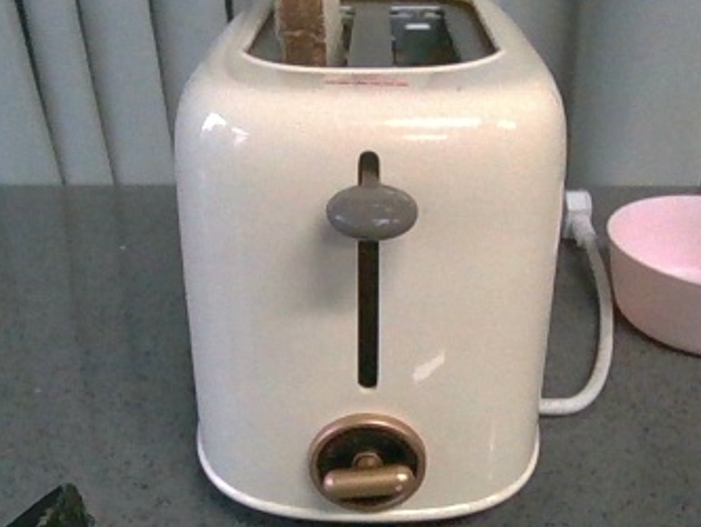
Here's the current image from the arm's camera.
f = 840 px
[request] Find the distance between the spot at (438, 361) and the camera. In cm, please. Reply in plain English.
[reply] 25.9 centimetres, roughly.
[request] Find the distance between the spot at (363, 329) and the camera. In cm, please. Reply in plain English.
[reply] 25.0 centimetres, roughly.
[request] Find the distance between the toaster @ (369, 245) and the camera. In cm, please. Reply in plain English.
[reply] 23.3 centimetres, roughly.
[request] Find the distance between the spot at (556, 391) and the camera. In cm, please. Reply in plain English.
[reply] 38.2 centimetres, roughly.
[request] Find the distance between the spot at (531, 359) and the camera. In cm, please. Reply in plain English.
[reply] 27.6 centimetres, roughly.
